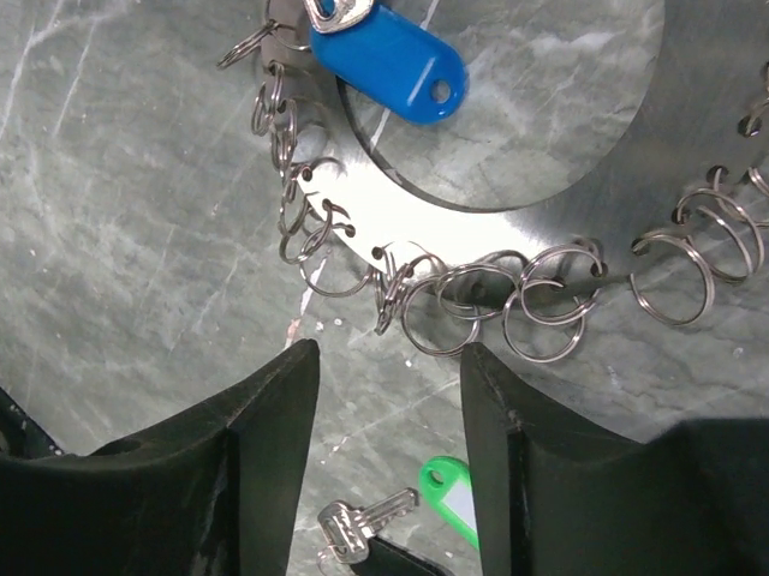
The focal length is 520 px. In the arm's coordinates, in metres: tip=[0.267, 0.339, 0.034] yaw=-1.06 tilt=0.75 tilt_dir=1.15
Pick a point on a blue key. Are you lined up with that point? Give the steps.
Blue key: at (398, 65)
Spot straight below the gripper: (423, 327)
Gap right in the picture: about -0.004 m
Gap up in the picture: about 0.078 m
Picture right, in the arm's axes = (cos(yaw), sin(yaw)) = (cos(-1.06), sin(-1.06)) = (0.489, -0.872)
Picture up, in the arm's axes = (-sin(yaw), cos(yaw)) = (0.872, 0.489)
Move = gap right * picture right + gap up * picture up = -0.004 * (0.489, -0.872) + 0.078 * (0.872, 0.489) = (0.066, 0.042) m
Target = tip + move = (0.267, 0.339) + (0.066, 0.042) = (0.333, 0.381) m
Distance to move = sqrt(0.066^2 + 0.042^2) = 0.078 m
Lined up (within 0.02 m)? 0.078 >= 0.02, so no
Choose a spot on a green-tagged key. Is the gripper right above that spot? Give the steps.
Green-tagged key: at (443, 483)
Spot straight below the gripper: (423, 327)
Gap right in the picture: about 0.008 m
Gap up in the picture: about -0.055 m
Picture right, in the arm's axes = (cos(yaw), sin(yaw)) = (cos(-1.06), sin(-1.06)) = (0.489, -0.872)
Picture up, in the arm's axes = (-sin(yaw), cos(yaw)) = (0.872, 0.489)
Move = gap right * picture right + gap up * picture up = 0.008 * (0.489, -0.872) + (-0.055) * (0.872, 0.489) = (-0.044, -0.034) m
Target = tip + move = (0.267, 0.339) + (-0.044, -0.034) = (0.223, 0.305) m
Distance to move = sqrt((-0.044)^2 + (-0.034)^2) = 0.056 m
Lined up (within 0.02 m)? 0.056 >= 0.02, so no
